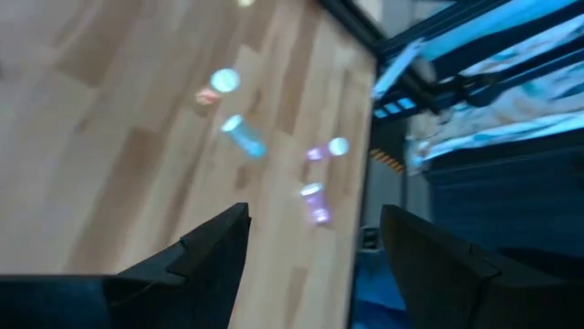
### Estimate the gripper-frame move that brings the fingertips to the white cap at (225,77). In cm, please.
Left by 9.1cm, up by 3.6cm, forward by 26.6cm

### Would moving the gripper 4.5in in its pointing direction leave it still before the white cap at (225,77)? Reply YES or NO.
YES

